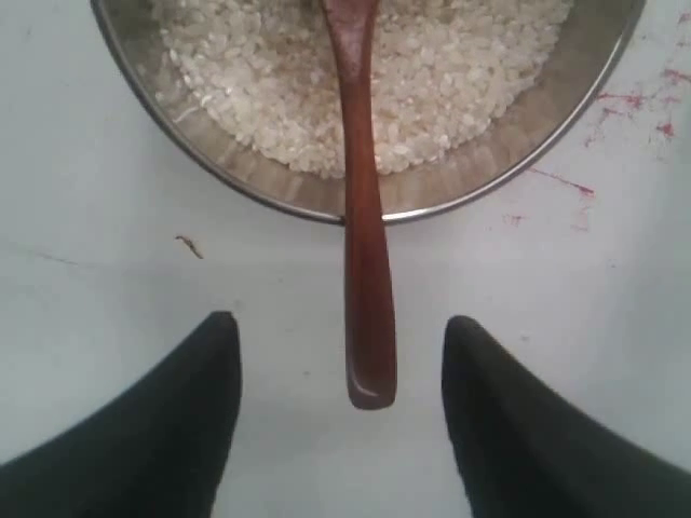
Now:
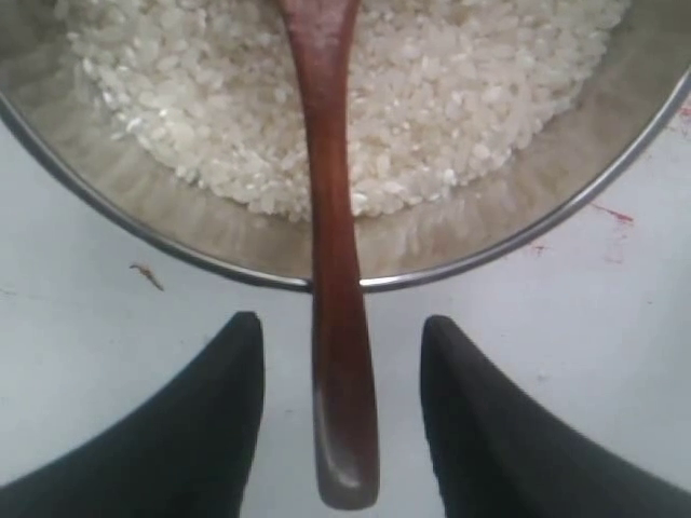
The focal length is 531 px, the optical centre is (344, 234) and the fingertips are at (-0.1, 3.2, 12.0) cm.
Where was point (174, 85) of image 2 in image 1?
[236, 70]
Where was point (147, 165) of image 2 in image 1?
[215, 132]
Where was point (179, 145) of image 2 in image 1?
[239, 116]
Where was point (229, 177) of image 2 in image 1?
[276, 142]
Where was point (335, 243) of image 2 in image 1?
[363, 180]
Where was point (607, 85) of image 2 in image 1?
[560, 65]
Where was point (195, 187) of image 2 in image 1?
[250, 150]
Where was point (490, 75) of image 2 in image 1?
[473, 60]
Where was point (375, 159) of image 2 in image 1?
[387, 127]
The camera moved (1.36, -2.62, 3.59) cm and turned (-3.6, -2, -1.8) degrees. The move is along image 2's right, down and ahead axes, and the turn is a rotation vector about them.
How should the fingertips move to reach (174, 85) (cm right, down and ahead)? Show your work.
Same point in image 1: (236, 70)
Lens distortion: small
Without the rotation = (236, 70) rotated by (3.6, 2, 1.8) degrees = (259, 31)
Disparity in x = 259 - 174 = 85 px
Pixels from centre = 259 - 344 = -85 px
Depth = (focal length * move right - pixels from centre * move ahead) / disparity = (531 * 1.36 - (-85) * 3.59) / 85 = (722.16 - (-305.15)) / 85 = 1027.31 / 85 = 12.1 cm
Right of the camera = (x - centre x) * depth / focal length = (174 - 344) * 12.1 / 531 = -3.9 cm
Down from the camera = (y - centre y) * depth / focal length = (85 - 234) * 12.1 / 531 = -3.4 cm
Offset = (right, down, depth) - fingertips = (-3.9, -3.4, 12.1) - (-0.1, 3.2, 12.0) = (-3.8, -6.6, 0.1) cm
Is that point where the fingertips would close? no
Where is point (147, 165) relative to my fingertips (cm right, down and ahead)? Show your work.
Same point in image 1: (215, 132)
Lens distortion: small
Without the rotation = (215, 132) rotated by (3.6, 2, 1.8) degrees = (237, 94)
Disparity in x = 237 - 147 = 90 px
Pixels from centre = 237 - 344 = -107 px
Depth = (focal length * move right - pixels from centre * move ahead) / disparity = (531 * 1.36 - (-107) * 3.59) / 90 = (722.16 - (-384.13)) / 90 = 1106.29 / 90 = 12.3 cm
Right of the camera = (x - centre x) * depth / focal length = (147 - 344) * 12.3 / 531 = -4.6 cm
Down from the camera = (y - centre y) * depth / focal length = (165 - 234) * 12.3 / 531 = -1.6 cm
Offset = (right, down, depth) - fingertips = (-4.6, -1.6, 12.3) - (-0.1, 3.2, 12.0) = (-4.5, -4.8, 0.3) cm
Is that point where the fingertips would close? no
